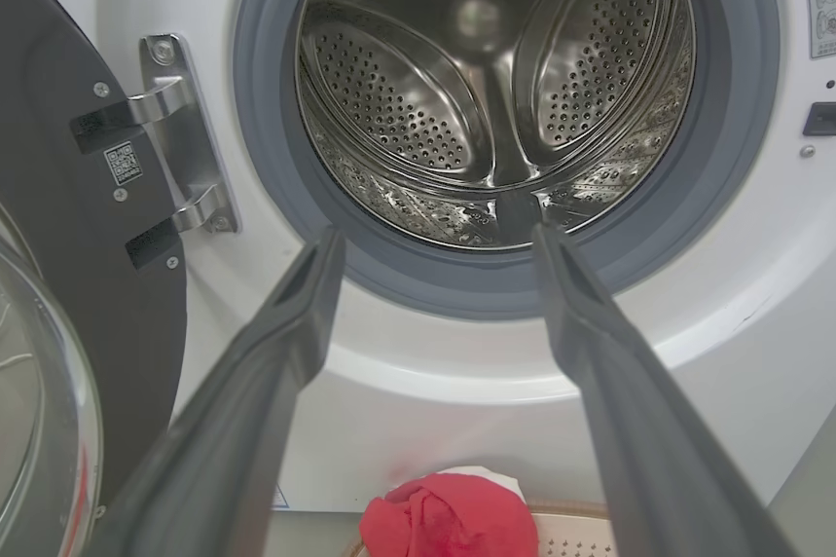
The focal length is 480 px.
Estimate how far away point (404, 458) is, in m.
0.475
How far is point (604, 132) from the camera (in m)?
0.706
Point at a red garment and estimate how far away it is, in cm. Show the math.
Position in the image: (448, 527)
Edge pixels: (360, 523), (534, 523)
Span in the image = 534 - 360 = 174 px
True span: about 15.0 cm
Distance = focal length * true span / span in the image = 480 * 15.0 / 174 = 41.4 cm
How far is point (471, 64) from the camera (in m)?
0.667
